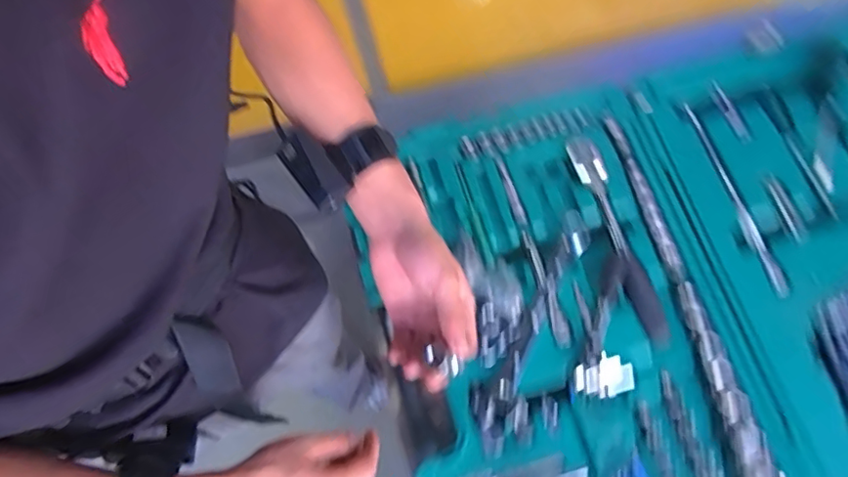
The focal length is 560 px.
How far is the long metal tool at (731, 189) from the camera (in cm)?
66.8
